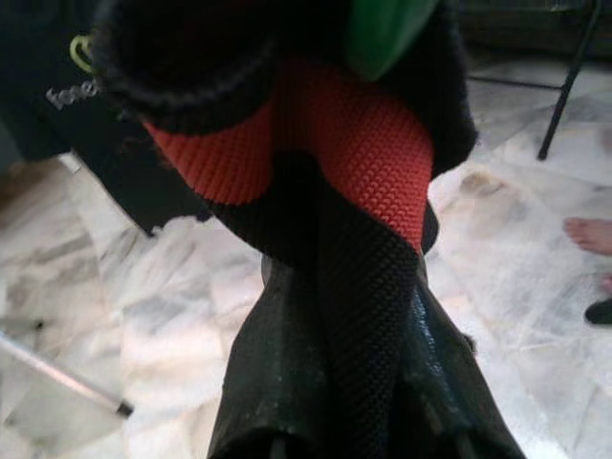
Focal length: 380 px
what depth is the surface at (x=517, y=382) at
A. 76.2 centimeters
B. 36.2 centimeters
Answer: A.
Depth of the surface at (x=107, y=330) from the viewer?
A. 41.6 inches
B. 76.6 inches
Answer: A.
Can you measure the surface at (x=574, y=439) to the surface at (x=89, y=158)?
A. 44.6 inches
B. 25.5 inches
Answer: A.
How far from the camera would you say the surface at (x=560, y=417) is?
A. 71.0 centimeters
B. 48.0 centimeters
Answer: A.
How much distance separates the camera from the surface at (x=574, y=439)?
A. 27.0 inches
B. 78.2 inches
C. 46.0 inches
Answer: A.
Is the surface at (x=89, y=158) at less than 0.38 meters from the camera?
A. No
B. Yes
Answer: A.
